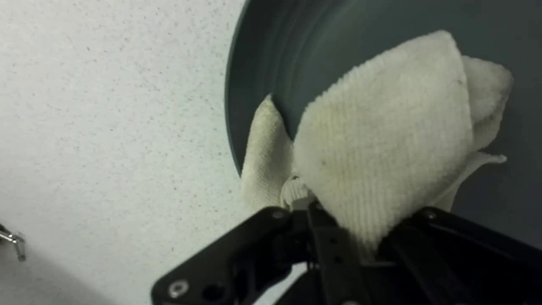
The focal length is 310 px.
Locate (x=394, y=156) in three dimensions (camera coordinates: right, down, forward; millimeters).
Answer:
(45, 1, 114)

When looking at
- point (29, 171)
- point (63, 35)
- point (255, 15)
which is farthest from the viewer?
point (29, 171)

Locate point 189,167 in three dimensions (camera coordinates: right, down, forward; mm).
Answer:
(-71, 12, 267)

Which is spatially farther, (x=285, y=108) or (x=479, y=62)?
(x=285, y=108)

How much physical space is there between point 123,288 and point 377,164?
1.262 feet

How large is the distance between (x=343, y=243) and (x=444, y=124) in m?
0.058

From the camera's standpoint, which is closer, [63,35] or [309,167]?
[309,167]

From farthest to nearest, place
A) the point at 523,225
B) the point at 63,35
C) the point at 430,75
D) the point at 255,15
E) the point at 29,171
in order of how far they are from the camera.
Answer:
the point at 29,171
the point at 63,35
the point at 523,225
the point at 255,15
the point at 430,75

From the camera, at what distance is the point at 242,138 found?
20.3 cm

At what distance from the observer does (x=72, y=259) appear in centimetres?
39.2

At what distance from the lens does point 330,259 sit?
0.292 ft

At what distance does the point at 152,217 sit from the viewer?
310 millimetres

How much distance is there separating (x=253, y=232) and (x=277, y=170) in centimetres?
8.1

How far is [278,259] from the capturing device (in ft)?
0.401

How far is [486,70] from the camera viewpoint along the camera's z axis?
0.134 m

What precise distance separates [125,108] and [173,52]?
0.073m

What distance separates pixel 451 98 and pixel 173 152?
0.214 meters

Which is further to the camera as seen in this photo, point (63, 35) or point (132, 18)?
point (63, 35)

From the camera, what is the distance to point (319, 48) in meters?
0.187

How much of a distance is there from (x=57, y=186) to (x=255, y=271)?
326 millimetres

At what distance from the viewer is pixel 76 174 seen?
32.0 centimetres

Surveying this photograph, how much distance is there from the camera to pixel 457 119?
114mm

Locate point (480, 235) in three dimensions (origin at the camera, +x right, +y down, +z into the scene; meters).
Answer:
(0.071, 0.028, 0.107)
